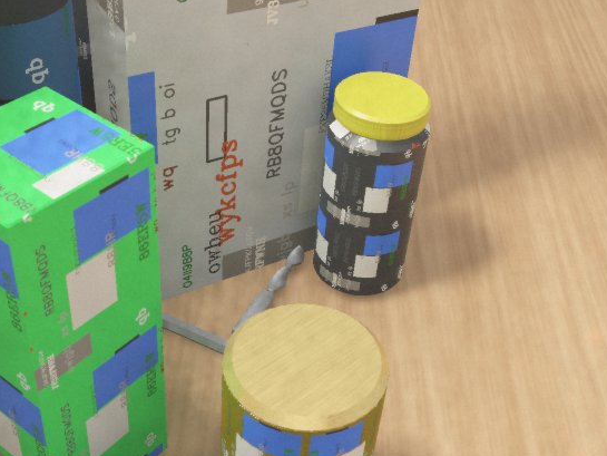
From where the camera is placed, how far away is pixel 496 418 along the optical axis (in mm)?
504

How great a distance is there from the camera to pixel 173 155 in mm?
493

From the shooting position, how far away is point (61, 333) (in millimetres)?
354

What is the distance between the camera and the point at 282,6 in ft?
1.548

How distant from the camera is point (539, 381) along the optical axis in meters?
0.528

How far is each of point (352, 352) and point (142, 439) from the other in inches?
5.14

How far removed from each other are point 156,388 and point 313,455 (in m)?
0.103

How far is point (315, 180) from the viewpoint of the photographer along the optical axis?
567 mm

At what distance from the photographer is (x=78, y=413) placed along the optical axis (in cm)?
38.9

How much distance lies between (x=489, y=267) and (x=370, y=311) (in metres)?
0.101

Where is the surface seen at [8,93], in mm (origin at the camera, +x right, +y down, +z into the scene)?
(-177, -81, 528)

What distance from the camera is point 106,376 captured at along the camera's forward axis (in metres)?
0.394

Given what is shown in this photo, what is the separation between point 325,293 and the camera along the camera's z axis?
22.64 inches

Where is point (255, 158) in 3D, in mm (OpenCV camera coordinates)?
(-29, -42, 528)

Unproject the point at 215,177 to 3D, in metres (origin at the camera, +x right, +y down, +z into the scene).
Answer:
(-0.052, -0.030, 0.520)
